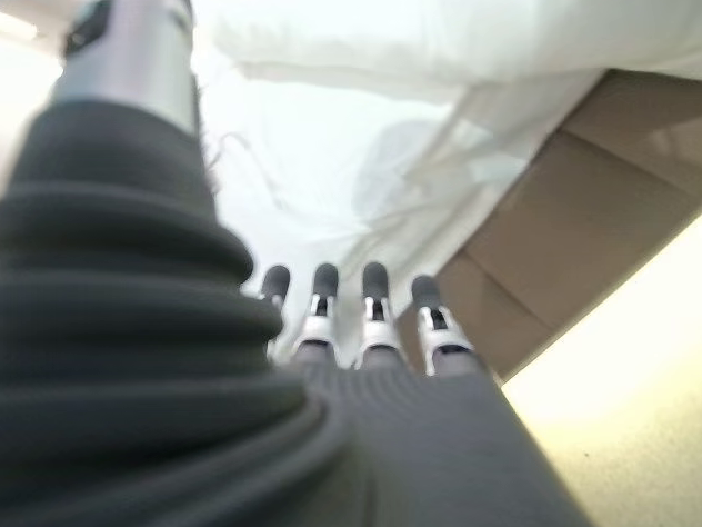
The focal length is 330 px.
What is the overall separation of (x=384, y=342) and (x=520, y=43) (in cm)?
33.8

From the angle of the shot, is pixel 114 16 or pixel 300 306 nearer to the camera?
pixel 114 16

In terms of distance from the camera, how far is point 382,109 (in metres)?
0.435

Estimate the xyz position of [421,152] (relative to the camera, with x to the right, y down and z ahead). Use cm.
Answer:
(8.2, -13.1, 40.1)

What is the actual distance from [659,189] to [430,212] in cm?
23.7

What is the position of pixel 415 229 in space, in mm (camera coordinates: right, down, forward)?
(86, -46, 453)

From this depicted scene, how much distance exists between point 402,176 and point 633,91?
0.899 ft

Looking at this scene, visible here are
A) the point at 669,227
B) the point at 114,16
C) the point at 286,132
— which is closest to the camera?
the point at 114,16

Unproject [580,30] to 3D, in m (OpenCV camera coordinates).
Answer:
(0.191, -0.195, 0.291)

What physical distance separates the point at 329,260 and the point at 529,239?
10.35 inches

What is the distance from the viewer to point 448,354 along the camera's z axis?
0.120 meters

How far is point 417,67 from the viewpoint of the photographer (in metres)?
0.403

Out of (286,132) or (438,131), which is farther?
(286,132)

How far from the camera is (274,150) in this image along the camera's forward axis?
2.019 ft

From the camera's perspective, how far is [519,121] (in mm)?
409

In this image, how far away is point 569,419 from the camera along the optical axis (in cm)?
54.4

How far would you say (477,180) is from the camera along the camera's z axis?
0.433 metres

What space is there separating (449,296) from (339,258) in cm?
17.9

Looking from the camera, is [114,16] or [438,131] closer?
[114,16]

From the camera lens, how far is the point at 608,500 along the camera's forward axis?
0.498 metres

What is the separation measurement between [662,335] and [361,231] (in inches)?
17.40

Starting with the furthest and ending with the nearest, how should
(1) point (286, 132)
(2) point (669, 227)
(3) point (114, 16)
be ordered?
(1) point (286, 132)
(2) point (669, 227)
(3) point (114, 16)

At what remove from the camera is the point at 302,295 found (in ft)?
1.629
